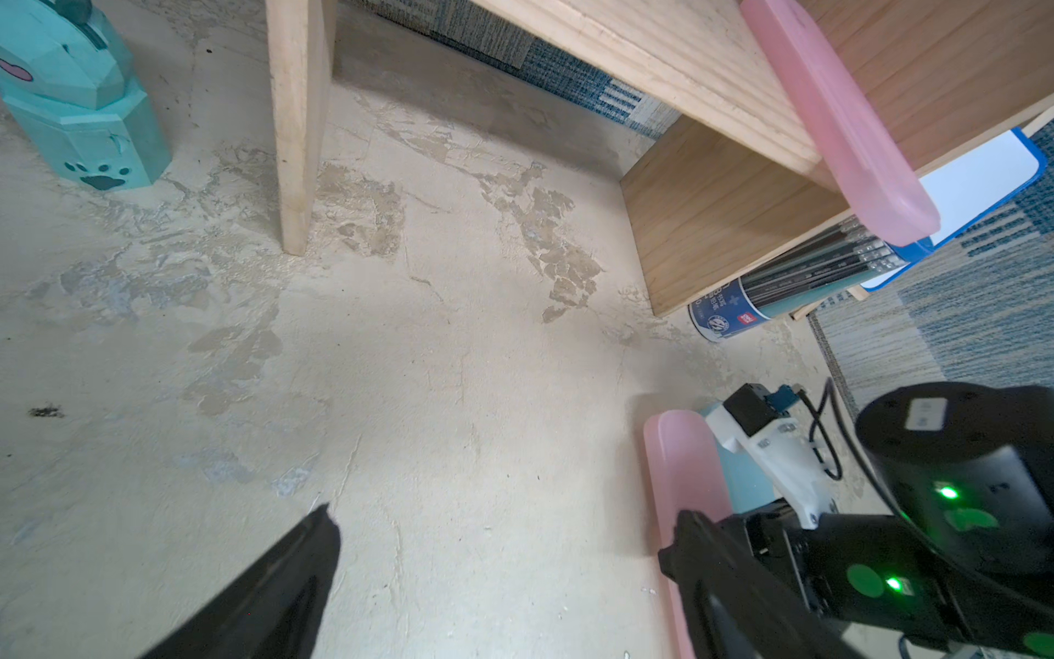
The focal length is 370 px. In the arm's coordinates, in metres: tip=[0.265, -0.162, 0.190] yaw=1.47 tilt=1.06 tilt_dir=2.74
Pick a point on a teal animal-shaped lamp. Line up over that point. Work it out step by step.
Teal animal-shaped lamp: pixel (93, 122)
Spot straight below the gripper: (382, 538)
Error right in the picture: about -0.195 m
Error up in the picture: about 0.186 m
Picture right, in the arm's axes = (cos(yaw), sin(yaw)) = (cos(1.47), sin(1.47)) = (0.101, 0.995)
Picture up, in the arm's axes = (-sin(yaw), cos(yaw)) = (-0.995, 0.101)
Move = error right * picture right + error up * picture up = -0.195 * (0.101, 0.995) + 0.186 * (-0.995, 0.101) = (-0.205, -0.175) m
Goal = tip + move = (0.265, -0.162) + (-0.205, -0.175) = (0.060, -0.337) m
Distance to move = sqrt((-0.205)^2 + (-0.175)^2) = 0.270 m
Lined up already (within 0.02 m)? 0.270 >= 0.02, so no
